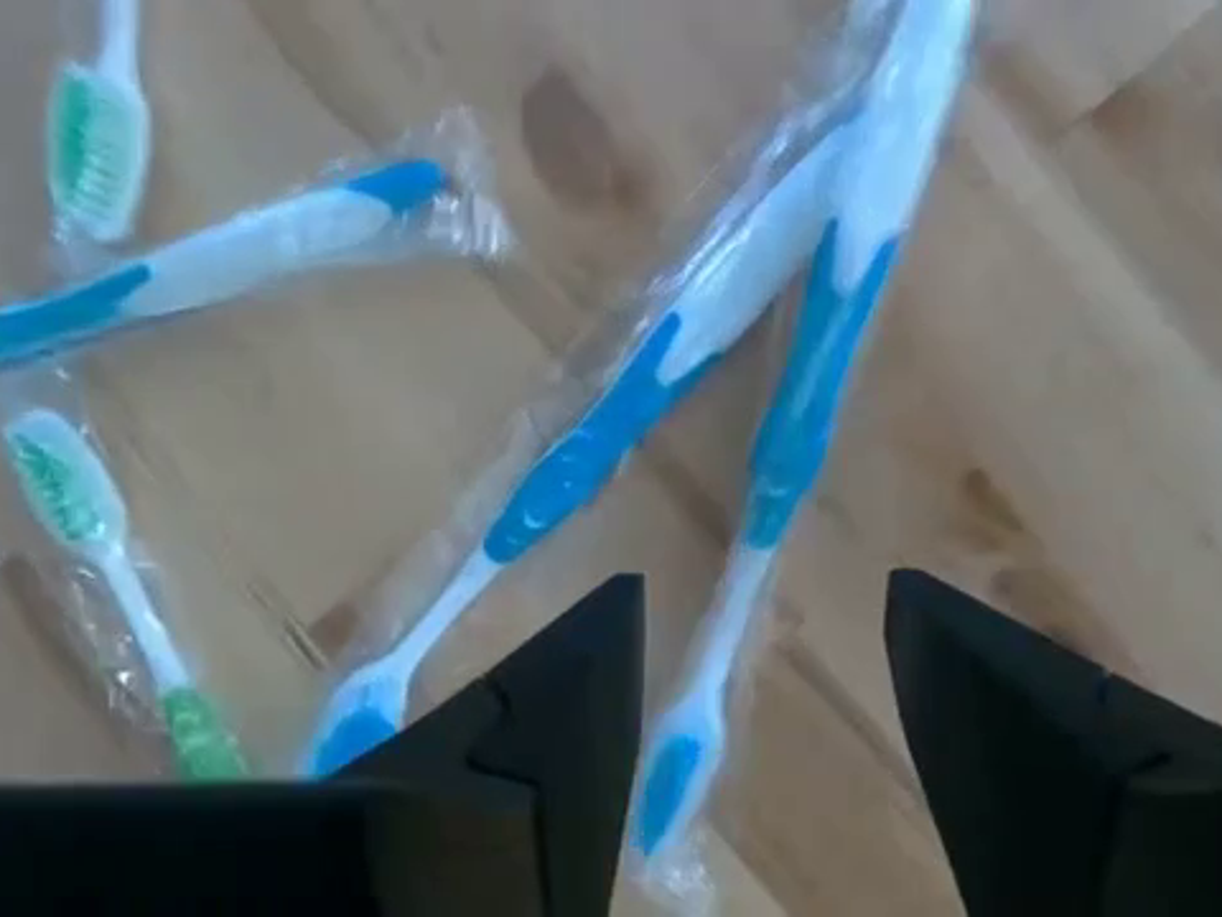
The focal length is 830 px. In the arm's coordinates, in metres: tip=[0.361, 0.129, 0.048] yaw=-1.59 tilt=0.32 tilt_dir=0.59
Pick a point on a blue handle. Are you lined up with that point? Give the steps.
Blue handle: pixel (800, 419)
Going straight down, the gripper lands at: (806, 525)
Offset right in the image ~ -0.001 m
Offset up in the image ~ 0.021 m
Image right, in the arm's axes = (cos(yaw), sin(yaw)) = (cos(-1.59), sin(-1.59)) = (-0.019, -1.000)
Image up, in the arm's axes = (-sin(yaw), cos(yaw)) = (1.000, -0.019)
Move = offset right * image right + offset up * image up = -0.001 * (-0.019, -1.000) + 0.021 * (1.000, -0.019) = (0.021, 0.001) m
Goal = tip + move = (0.361, 0.129) + (0.021, 0.001) = (0.382, 0.130) m
Distance to move = sqrt(0.021**2 + 0.001**2) = 0.021 m
Lined up (within 0.02 m)? 0.021 >= 0.02, so no
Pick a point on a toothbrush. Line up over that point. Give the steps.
Toothbrush: pixel (70, 492)
Going straight down, the gripper lands at: (806, 525)
Offset right in the image ~ -0.157 m
Offset up in the image ~ 0.004 m
Image right, in the arm's axes = (cos(yaw), sin(yaw)) = (cos(-1.59), sin(-1.59)) = (-0.019, -1.000)
Image up, in the arm's axes = (-sin(yaw), cos(yaw)) = (1.000, -0.019)
Move = offset right * image right + offset up * image up = -0.157 * (-0.019, -1.000) + 0.004 * (1.000, -0.019) = (0.007, 0.157) m
Goal = tip + move = (0.361, 0.129) + (0.007, 0.157) = (0.368, 0.286) m
Distance to move = sqrt(0.007**2 + 0.157**2) = 0.157 m
Already lined up (within 0.02 m)? 0.157 >= 0.02, so no
